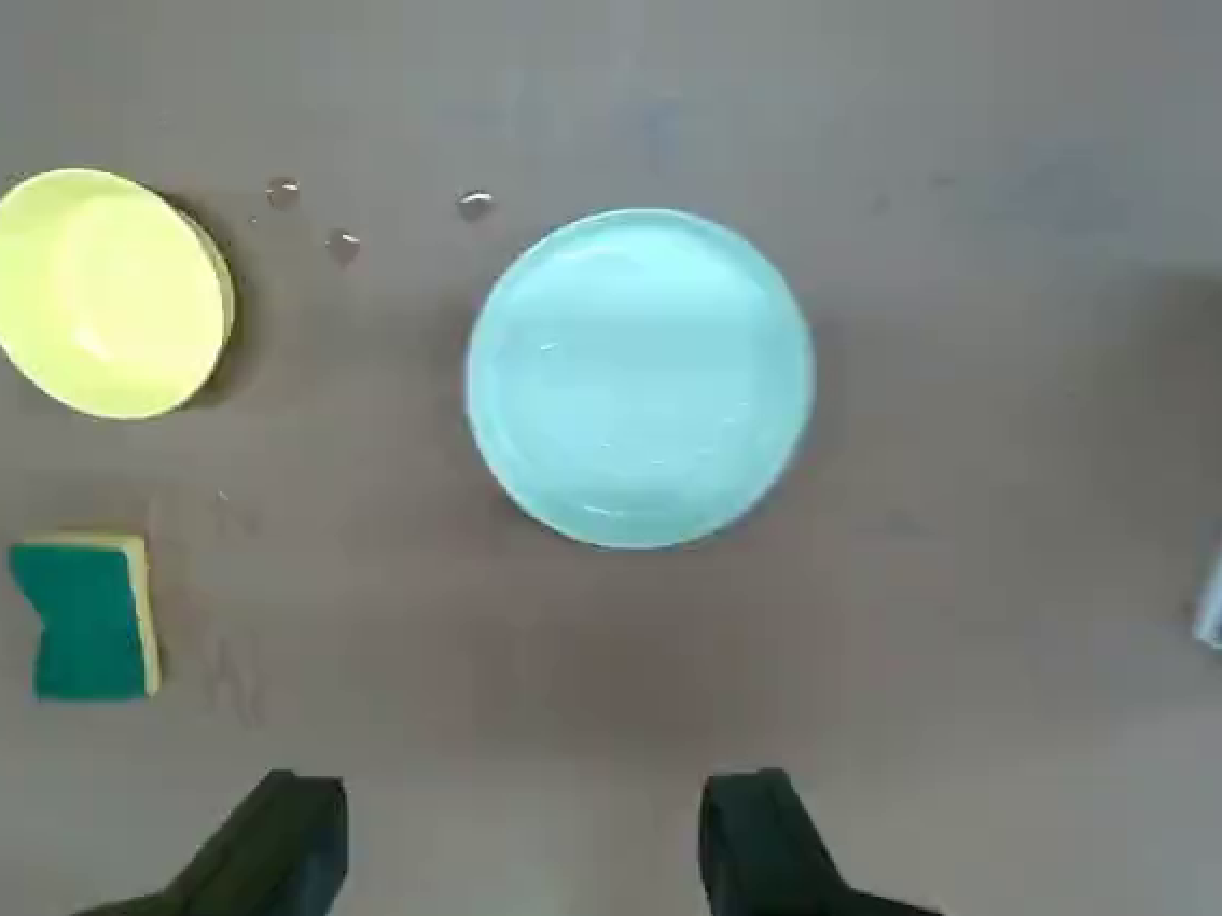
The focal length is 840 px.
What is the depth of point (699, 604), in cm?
51.2
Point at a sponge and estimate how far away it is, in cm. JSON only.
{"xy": [85, 583], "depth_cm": 48.5}
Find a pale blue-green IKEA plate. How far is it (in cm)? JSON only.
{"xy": [641, 367], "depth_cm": 45.7}
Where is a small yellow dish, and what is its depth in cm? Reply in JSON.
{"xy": [104, 289], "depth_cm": 43.5}
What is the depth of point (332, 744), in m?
0.549
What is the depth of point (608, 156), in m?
0.422
